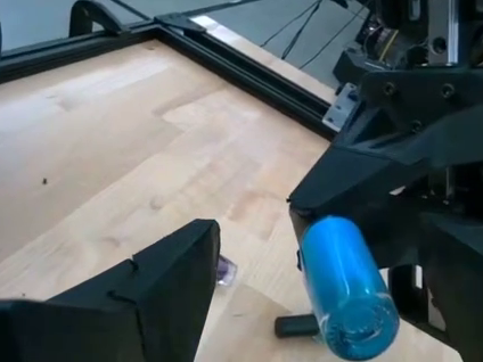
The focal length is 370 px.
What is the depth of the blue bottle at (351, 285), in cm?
8.8
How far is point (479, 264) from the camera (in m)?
0.078
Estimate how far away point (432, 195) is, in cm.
15.2
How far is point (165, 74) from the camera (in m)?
0.486
